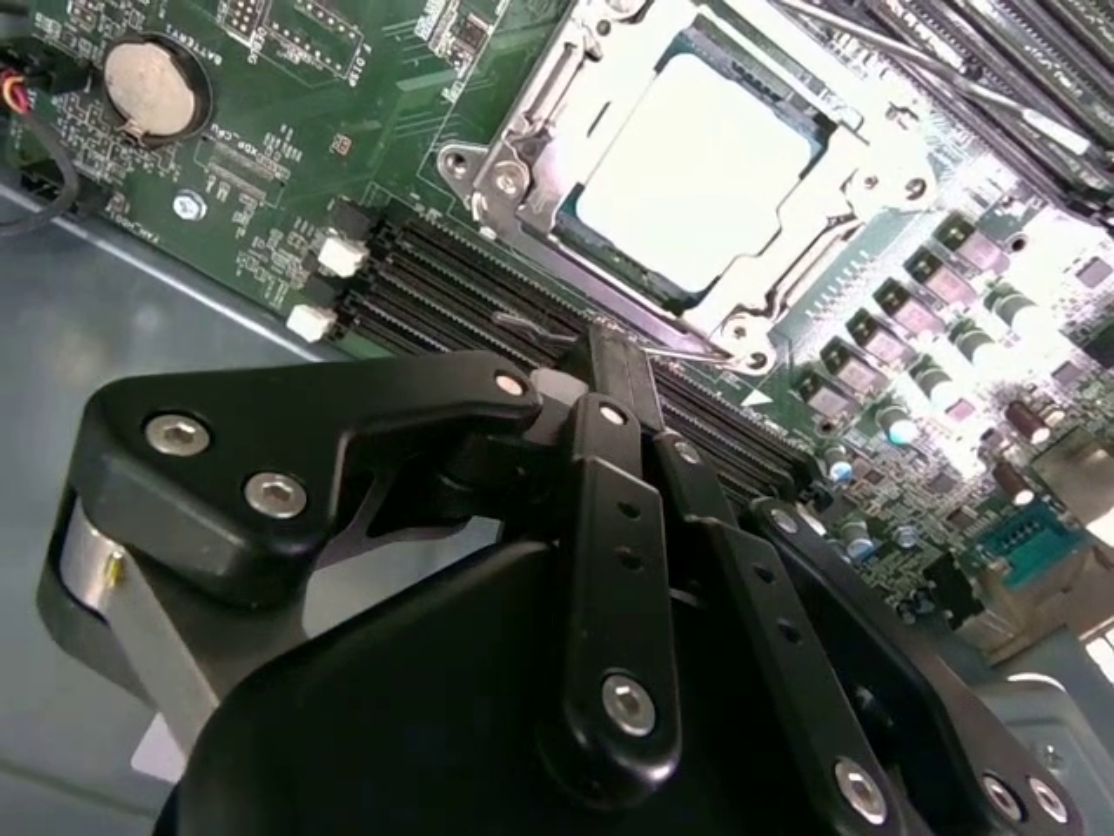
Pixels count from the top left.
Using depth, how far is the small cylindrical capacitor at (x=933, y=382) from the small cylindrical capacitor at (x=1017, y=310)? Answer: around 0.026 m
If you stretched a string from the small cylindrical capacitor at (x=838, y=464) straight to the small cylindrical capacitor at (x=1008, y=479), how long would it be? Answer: around 0.053 m
